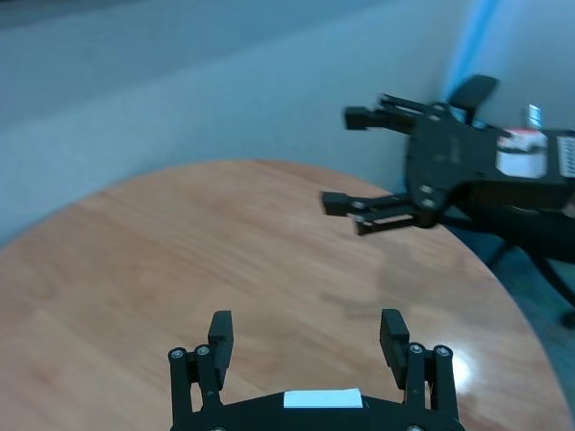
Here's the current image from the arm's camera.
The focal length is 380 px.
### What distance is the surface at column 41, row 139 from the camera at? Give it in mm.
That's 427 mm.

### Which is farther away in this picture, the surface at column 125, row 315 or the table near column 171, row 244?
I'd go with the table near column 171, row 244.

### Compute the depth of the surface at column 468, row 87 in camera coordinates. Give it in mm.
1142 mm, roughly.

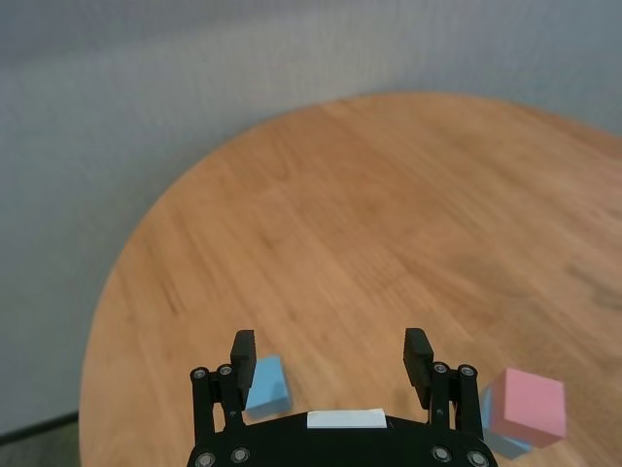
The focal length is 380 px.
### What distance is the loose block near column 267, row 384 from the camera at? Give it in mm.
That's 255 mm.

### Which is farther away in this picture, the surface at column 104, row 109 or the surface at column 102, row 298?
I'd go with the surface at column 104, row 109.

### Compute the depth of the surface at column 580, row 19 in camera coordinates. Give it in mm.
535 mm, roughly.

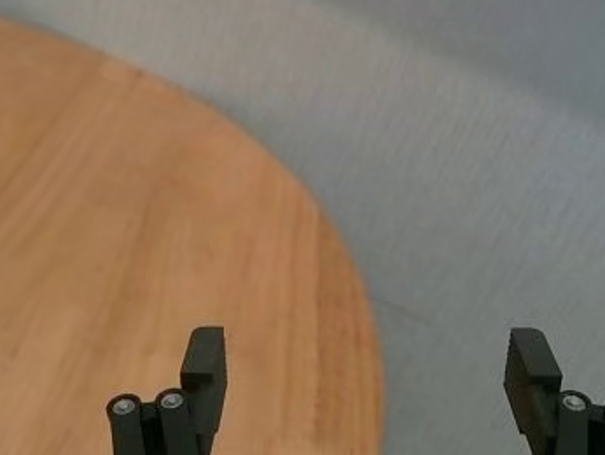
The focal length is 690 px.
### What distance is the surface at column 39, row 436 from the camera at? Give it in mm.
That's 288 mm.

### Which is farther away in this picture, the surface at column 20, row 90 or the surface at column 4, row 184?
I'd go with the surface at column 20, row 90.

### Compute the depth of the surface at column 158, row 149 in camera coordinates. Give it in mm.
495 mm, roughly.

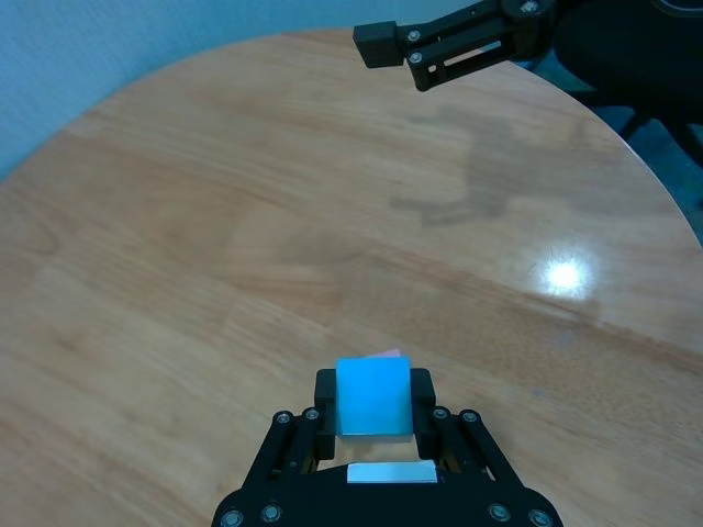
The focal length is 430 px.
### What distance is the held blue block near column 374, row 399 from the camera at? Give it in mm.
That's 161 mm.

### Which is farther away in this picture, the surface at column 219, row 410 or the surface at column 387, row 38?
I'd go with the surface at column 219, row 410.

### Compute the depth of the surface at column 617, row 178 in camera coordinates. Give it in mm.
321 mm, roughly.

